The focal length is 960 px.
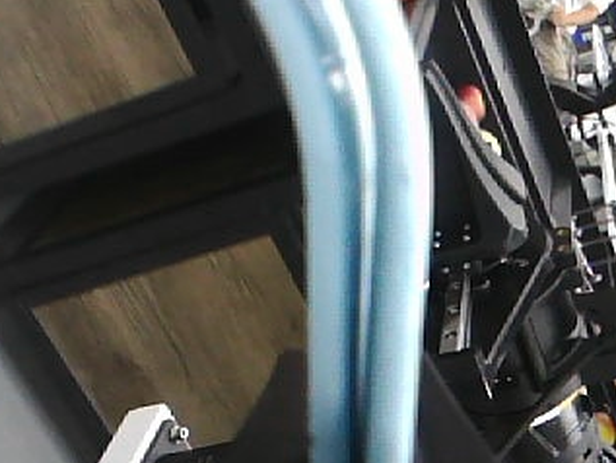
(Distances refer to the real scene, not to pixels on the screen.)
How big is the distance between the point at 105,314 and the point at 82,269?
75mm

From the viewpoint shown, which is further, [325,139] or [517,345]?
[517,345]

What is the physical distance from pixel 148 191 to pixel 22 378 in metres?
0.40

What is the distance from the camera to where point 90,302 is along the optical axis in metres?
1.41

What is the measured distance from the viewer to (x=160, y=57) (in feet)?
3.94

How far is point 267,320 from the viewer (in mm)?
1367

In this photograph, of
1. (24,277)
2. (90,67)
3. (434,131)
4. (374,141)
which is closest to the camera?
(374,141)

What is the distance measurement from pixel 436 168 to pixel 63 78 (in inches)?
38.28

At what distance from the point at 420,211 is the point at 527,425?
34.2cm

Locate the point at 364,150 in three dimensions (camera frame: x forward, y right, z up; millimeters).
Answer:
(81, 5, 7)

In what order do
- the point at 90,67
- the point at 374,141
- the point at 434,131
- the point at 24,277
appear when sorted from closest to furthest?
the point at 374,141 → the point at 434,131 → the point at 90,67 → the point at 24,277

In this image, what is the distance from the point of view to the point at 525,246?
401mm

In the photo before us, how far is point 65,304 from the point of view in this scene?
1420mm

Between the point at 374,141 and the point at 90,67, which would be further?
the point at 90,67

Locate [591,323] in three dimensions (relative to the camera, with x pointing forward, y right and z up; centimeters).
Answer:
(39.7, 11.8, -3.8)

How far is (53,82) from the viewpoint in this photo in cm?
128.0

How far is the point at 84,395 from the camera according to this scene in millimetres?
1553

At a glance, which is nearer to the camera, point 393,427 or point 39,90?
point 393,427

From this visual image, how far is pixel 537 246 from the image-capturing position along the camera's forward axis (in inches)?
15.81

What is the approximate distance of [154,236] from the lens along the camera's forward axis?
1.33m

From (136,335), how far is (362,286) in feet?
4.51

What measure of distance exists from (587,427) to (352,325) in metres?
0.38

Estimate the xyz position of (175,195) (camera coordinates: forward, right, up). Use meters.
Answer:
(1.347, -0.184, 0.051)
